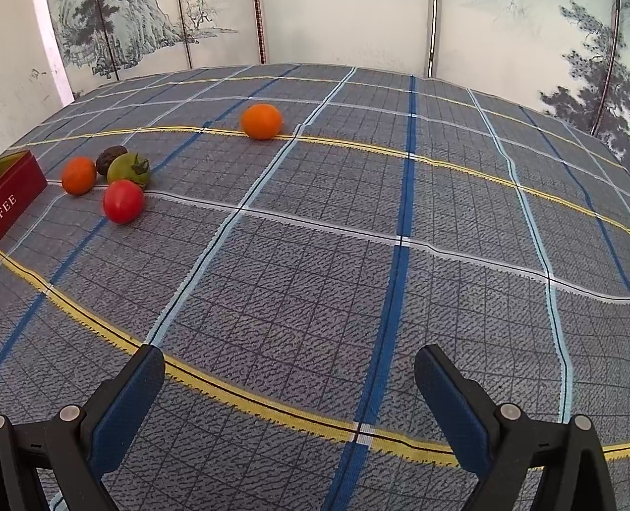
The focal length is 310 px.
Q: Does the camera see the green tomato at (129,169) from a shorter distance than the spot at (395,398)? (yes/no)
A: no
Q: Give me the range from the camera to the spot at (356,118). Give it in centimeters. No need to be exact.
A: 30
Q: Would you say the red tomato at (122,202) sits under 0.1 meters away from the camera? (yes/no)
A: no
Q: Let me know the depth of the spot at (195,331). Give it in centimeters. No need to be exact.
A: 13
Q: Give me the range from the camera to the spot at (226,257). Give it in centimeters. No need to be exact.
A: 16
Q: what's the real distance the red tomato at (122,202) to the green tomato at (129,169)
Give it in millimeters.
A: 36
